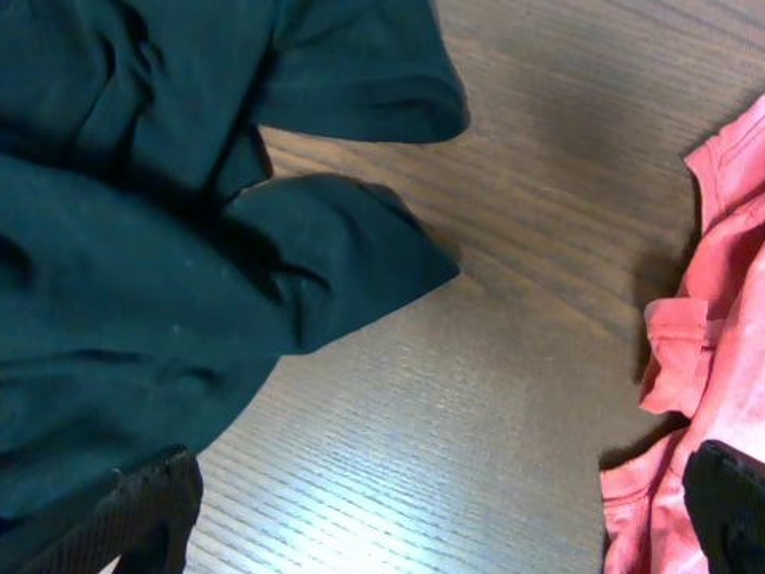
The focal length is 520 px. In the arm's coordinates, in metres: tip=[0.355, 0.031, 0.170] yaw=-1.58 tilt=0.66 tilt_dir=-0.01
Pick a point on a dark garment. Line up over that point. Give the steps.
Dark garment: pixel (133, 284)
Where the gripper would land: (439, 419)
Error right in the picture ≈ -0.145 m
Error up in the picture ≈ 0.062 m
Picture right, in the arm's axes = (cos(yaw), sin(yaw)) = (cos(-1.58), sin(-1.58)) = (-0.009, -1.000)
Picture up, in the arm's axes = (-sin(yaw), cos(yaw)) = (1.000, -0.009)
Move = error right · picture right + error up · picture up = -0.145 · (-0.009, -1.000) + 0.062 · (1.000, -0.009) = (0.063, 0.144) m
Goal = tip + move = (0.355, 0.031) + (0.063, 0.144) = (0.418, 0.175) m
Length of the move = √(0.063² + 0.144²) = 0.157 m
Already lined up (within 0.02 m)? 0.157 ≥ 0.02, so no
